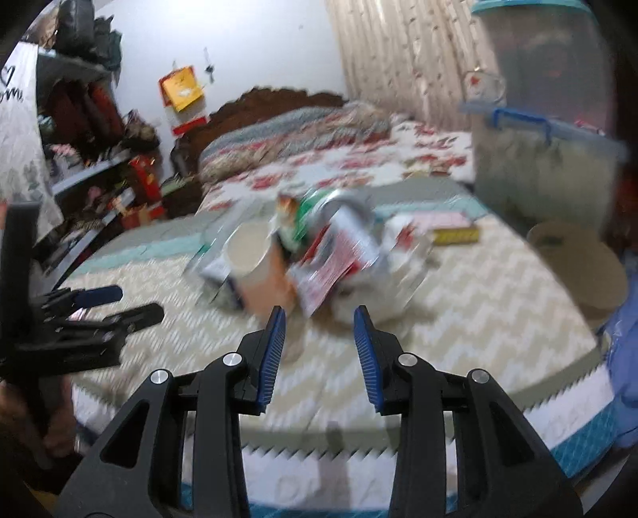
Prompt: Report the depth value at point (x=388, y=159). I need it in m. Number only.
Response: 1.010

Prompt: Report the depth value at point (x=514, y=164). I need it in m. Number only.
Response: 0.401

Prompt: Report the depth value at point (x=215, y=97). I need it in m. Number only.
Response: 1.840

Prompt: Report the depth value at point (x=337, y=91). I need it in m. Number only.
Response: 2.147

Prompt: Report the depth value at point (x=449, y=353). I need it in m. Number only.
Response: 0.172

